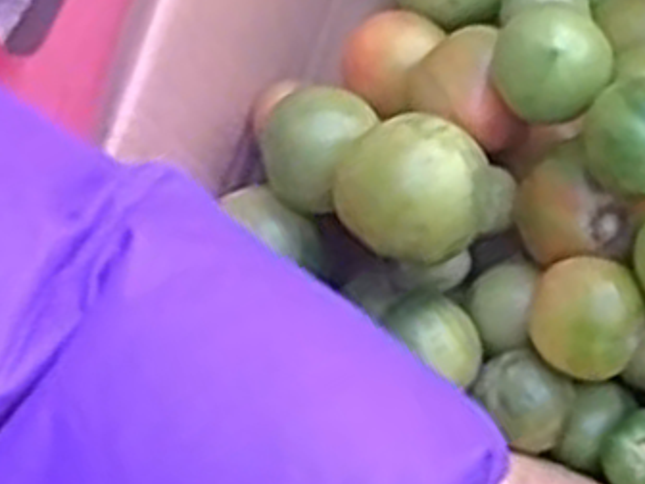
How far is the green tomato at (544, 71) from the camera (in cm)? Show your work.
Opposite edges: (490, 64), (614, 64)
True span ~ 4.5 cm
Apparent span = 614 - 490 = 124 px
Focal length ~ 1410 px
Distance from the camera = focal length * true span / apparent span = 1410 * 4.5 / 124 = 51.2 cm
